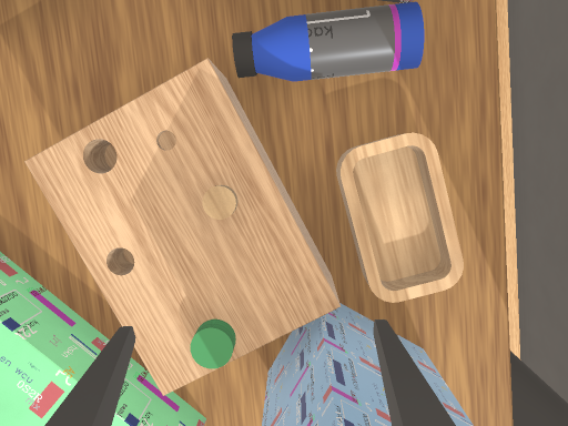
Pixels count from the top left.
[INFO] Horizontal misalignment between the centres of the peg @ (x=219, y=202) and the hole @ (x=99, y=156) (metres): 0.08 m
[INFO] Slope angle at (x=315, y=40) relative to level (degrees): 1°
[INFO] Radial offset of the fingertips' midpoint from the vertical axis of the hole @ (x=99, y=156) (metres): 0.12 m
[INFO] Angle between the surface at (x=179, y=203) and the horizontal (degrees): 0°
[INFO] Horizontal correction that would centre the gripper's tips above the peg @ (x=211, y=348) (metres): 0.08 m
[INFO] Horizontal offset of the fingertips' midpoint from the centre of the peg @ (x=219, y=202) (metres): 0.04 m
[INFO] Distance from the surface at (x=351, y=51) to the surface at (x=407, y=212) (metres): 0.13 m
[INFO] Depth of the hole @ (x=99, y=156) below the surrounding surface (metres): 0.03 m
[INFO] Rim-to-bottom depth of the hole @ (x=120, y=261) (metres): 0.03 m
